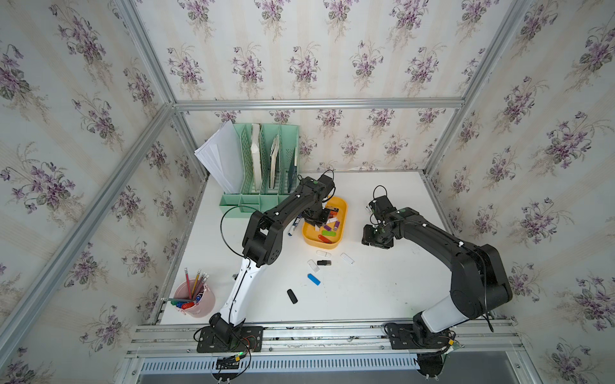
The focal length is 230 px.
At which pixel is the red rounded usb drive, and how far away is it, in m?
(320, 236), 0.984 m
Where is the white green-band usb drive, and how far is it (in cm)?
(326, 254), 93.2 cm
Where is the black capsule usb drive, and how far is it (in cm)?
(294, 299), 82.7 cm
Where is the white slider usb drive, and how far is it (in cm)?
(306, 286), 86.0 cm
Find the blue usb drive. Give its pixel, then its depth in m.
(309, 276), 0.882 m
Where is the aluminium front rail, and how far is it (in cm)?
(491, 335), 77.3 cm
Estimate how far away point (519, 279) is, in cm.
76.0
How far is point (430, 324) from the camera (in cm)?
63.2
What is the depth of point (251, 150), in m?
0.945
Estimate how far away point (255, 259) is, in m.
0.627
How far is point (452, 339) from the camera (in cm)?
71.4
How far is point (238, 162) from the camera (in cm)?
108.9
